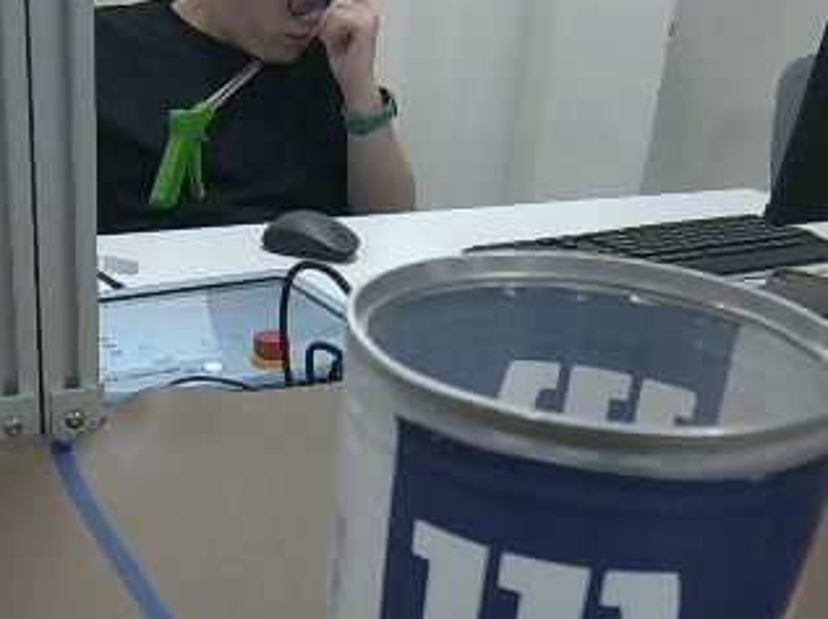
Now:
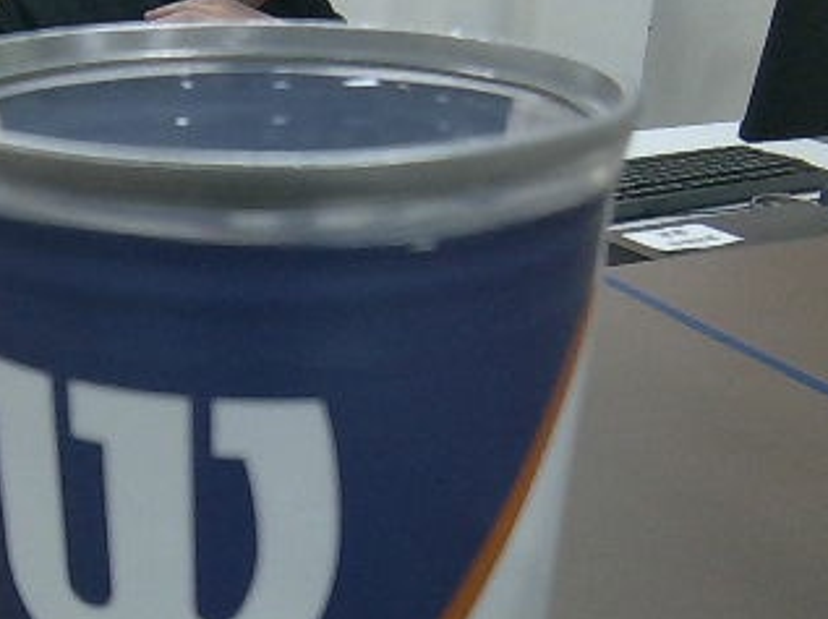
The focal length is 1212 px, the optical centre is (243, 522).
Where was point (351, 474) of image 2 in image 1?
[685, 618]
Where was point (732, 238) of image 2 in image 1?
hidden
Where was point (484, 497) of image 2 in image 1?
out of view
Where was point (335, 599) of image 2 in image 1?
out of view
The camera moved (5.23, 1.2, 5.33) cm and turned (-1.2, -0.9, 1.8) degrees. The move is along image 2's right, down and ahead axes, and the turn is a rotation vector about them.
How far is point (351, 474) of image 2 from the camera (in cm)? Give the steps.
Same point in image 1: (685, 618)
Lens distortion: small
With the camera's turn undone = (685, 618) rotated by (1.2, 0.9, -1.8) degrees = (709, 579)
Disparity in x = 709 - 351 = 358 px
Pixels from centre = 709 - 243 = 466 px
Depth = (focal length * move right - pixels from centre * move ahead) / disparity = (1212 * 5.23 - 466 * 5.33) / 358 = (6338.76 - 2483.78) / 358 = 3854.98 / 358 = 10.8 cm
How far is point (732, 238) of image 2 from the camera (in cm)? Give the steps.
Same point in image 1: hidden, so can't triangulate
Estimated depth ~ 89.6 cm
